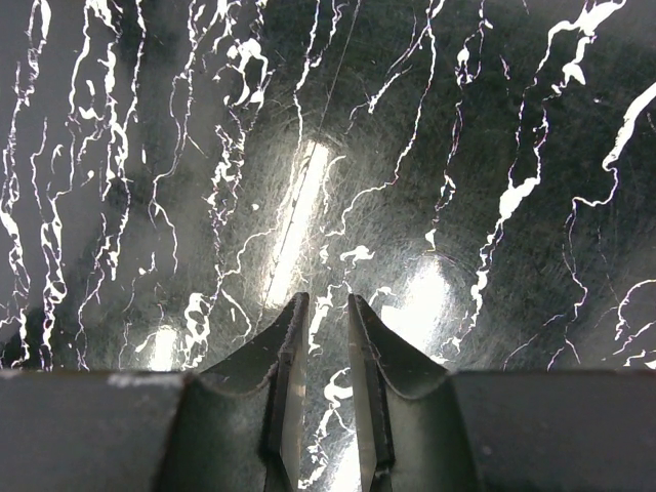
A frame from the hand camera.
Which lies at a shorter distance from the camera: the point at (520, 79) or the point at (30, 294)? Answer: point at (520, 79)
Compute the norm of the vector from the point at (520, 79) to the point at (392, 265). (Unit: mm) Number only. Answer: 130
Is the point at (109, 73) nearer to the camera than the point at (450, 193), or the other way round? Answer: point at (450, 193)
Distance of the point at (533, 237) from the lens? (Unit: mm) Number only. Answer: 232
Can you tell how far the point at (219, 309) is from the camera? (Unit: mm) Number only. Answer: 318
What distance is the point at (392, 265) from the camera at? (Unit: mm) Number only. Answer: 264
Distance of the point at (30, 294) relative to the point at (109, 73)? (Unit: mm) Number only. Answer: 237
